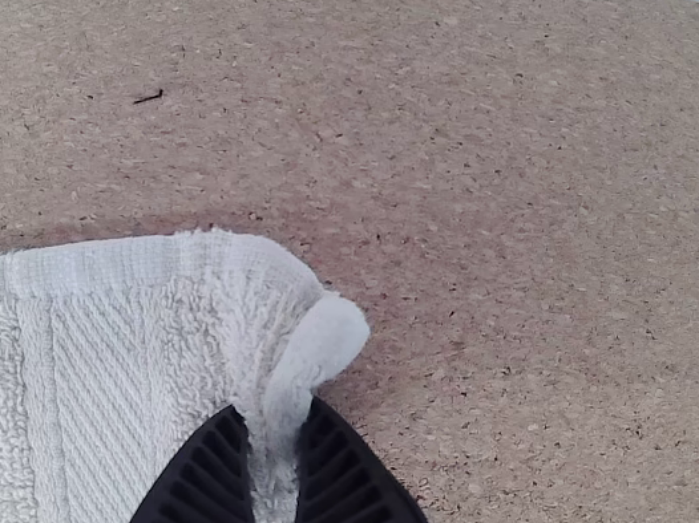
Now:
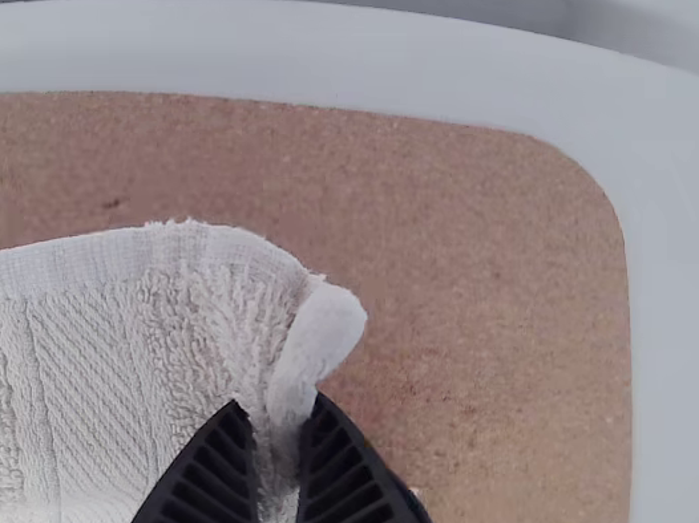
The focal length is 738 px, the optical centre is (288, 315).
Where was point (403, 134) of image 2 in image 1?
[618, 5]
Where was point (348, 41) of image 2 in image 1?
out of view
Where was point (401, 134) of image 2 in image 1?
[616, 5]
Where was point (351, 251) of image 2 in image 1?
[561, 194]
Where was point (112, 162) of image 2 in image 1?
[143, 26]
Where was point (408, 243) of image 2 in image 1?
[641, 186]
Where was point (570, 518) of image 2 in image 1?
out of view
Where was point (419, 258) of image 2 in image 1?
[656, 211]
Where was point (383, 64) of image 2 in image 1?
out of view
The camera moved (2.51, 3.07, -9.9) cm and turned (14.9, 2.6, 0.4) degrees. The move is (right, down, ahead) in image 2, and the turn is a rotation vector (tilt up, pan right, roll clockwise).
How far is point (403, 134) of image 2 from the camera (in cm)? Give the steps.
In image 1: (618, 5)
Lens distortion: too large to triangulate
Depth ≈ 24.4 cm
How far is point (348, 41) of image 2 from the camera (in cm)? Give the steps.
In image 1: out of view, so can't triangulate
Depth ≈ 25.9 cm
